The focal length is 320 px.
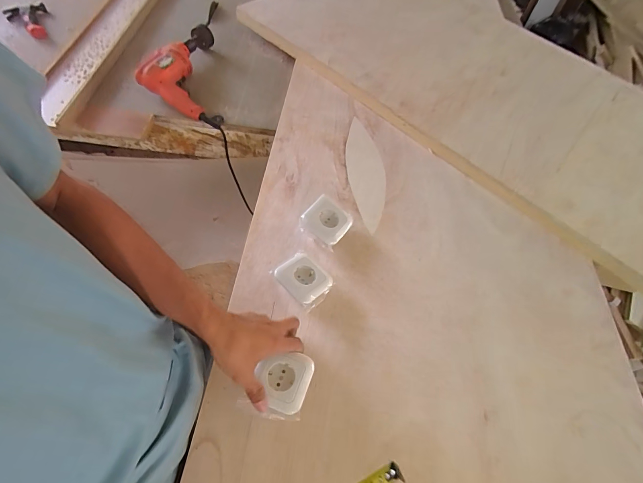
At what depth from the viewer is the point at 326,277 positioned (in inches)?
21.63

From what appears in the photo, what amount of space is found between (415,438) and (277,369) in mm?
223

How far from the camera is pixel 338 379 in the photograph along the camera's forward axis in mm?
504

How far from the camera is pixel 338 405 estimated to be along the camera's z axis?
486 millimetres

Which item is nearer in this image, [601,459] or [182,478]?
[182,478]

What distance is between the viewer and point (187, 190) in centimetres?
106.4

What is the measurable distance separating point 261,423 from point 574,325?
0.564 m

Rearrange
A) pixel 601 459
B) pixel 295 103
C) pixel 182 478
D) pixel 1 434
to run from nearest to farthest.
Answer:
pixel 1 434 < pixel 182 478 < pixel 601 459 < pixel 295 103

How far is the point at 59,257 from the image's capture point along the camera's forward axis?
0.255 m

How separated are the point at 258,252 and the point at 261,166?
414 mm

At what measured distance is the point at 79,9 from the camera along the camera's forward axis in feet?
3.791

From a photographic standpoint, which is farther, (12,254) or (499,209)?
(499,209)

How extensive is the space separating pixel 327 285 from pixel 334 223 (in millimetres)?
132

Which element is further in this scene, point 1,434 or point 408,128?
point 408,128

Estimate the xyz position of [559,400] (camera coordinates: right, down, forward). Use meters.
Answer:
(0.375, 0.250, 0.511)

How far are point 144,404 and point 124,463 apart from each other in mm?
53

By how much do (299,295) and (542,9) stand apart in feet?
8.427

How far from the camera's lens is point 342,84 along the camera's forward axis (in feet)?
2.791

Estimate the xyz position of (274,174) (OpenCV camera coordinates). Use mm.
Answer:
(-102, -146, 702)

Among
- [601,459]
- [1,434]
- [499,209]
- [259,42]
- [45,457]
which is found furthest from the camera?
[259,42]

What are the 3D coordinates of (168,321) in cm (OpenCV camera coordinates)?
(-19.4, 10.2, 41.0)

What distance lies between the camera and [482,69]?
0.864 m

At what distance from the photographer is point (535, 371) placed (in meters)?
0.531
